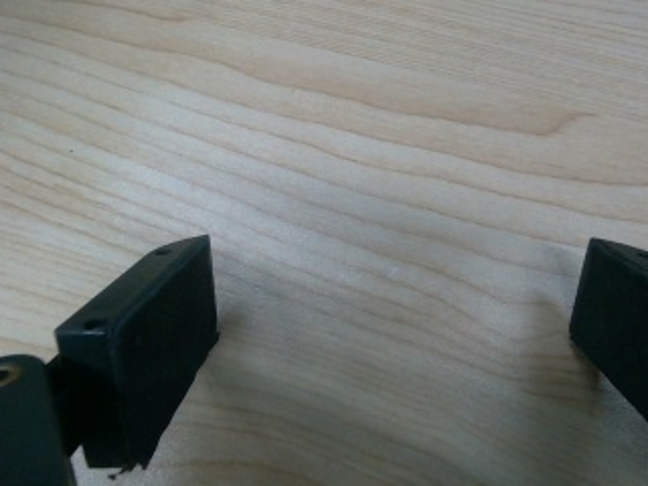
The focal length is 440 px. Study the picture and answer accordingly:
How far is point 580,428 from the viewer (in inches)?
3.45

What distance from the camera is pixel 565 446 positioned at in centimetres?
8.6

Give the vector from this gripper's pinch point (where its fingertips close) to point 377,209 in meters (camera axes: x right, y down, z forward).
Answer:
(-0.001, -0.015, 0.003)

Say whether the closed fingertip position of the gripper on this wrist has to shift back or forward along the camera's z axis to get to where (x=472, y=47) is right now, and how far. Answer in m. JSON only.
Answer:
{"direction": "forward", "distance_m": 0.029}

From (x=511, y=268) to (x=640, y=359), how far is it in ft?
0.13

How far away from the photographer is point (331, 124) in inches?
5.07

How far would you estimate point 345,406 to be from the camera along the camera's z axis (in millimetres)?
93

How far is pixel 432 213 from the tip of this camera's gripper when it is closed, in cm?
1.9

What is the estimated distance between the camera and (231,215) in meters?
0.12

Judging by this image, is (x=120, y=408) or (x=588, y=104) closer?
(x=120, y=408)

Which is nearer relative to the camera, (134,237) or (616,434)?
(616,434)

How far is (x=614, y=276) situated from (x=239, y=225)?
84 mm

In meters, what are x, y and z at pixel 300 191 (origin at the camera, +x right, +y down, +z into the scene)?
(-0.006, -0.014, 0.119)

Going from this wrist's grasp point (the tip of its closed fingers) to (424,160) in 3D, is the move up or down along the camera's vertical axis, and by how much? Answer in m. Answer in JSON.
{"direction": "up", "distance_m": 0.029}

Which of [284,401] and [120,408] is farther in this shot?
[284,401]

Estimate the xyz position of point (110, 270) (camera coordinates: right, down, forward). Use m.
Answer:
(-0.052, 0.007, 0.111)

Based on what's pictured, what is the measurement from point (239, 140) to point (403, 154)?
4.7cm

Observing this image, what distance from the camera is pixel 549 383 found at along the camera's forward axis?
0.09 metres

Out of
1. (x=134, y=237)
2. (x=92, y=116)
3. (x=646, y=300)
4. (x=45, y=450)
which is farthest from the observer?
(x=92, y=116)

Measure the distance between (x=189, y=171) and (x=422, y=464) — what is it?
3.68 inches

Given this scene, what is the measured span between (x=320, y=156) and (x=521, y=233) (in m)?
0.06

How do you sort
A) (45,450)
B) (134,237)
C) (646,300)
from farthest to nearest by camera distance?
(134,237) → (646,300) → (45,450)

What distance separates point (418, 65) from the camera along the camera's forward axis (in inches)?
5.43

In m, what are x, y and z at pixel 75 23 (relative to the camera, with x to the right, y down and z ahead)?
(-0.085, -0.076, 0.156)

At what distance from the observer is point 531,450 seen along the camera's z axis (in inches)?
3.41

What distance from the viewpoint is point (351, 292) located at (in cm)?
10.5

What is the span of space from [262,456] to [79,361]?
45 mm
